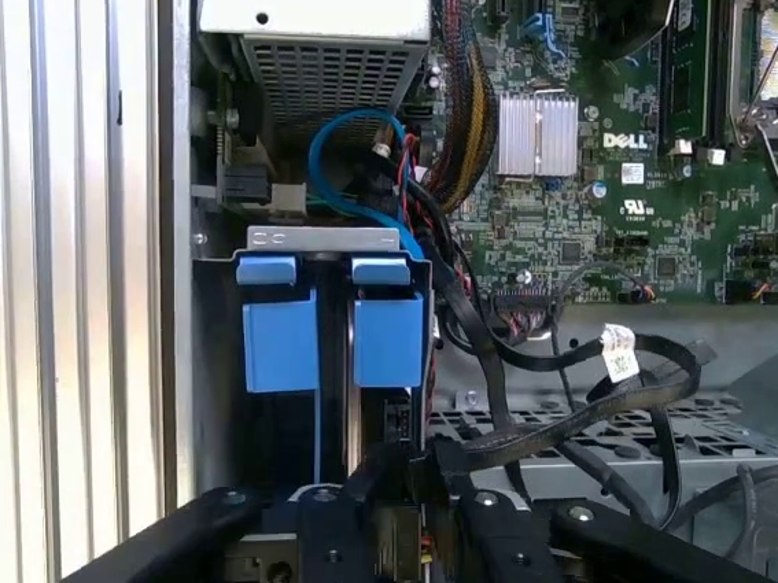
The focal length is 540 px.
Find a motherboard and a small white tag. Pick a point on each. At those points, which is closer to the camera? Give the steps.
Motherboard: pixel (663, 199), depth ≈ 30.6 cm
Small white tag: pixel (618, 338), depth ≈ 21.1 cm
Compare the depths: 21.1 < 30.6
Closer to the camera: small white tag
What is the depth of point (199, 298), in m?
0.151
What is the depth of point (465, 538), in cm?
10.4
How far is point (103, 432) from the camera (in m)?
0.313
